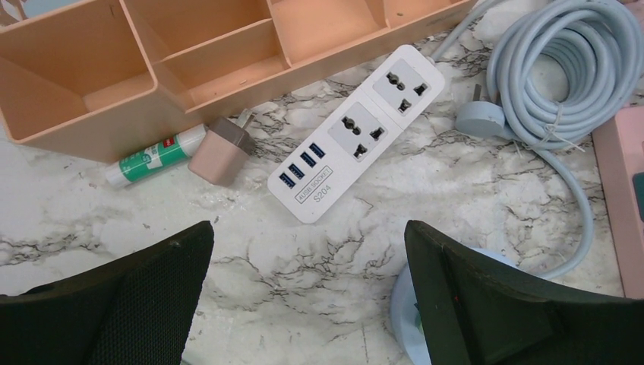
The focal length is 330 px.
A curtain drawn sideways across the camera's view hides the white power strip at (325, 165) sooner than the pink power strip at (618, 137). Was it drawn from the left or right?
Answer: left
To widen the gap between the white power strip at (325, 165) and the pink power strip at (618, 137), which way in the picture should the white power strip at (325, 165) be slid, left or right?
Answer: left
